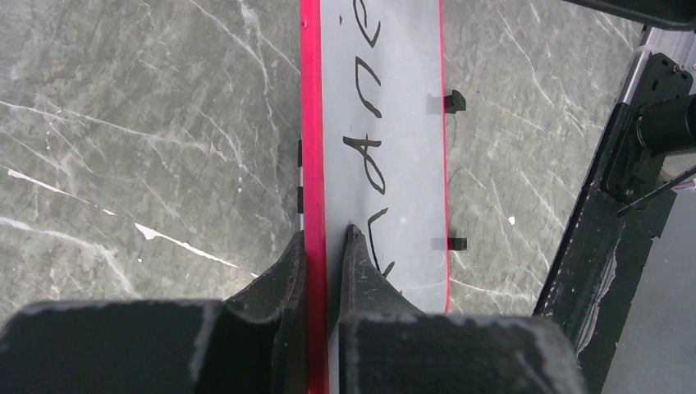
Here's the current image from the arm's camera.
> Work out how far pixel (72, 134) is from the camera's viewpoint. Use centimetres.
Pixel (72, 134) is at a depth of 31.4 centimetres.
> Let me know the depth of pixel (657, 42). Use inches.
The distance between the lens and pixel (657, 42) is 18.3 inches.
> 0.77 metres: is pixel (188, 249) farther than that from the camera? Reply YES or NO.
NO
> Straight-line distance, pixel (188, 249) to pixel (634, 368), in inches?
The straight-line distance between pixel (188, 249) and pixel (634, 368) is 21.5 inches.
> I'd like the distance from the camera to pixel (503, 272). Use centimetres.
In camera coordinates, pixel (503, 272) has a depth of 40.7 centimetres.
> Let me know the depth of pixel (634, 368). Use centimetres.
Seen from the camera, pixel (634, 368) lies at a depth of 44.1 centimetres.
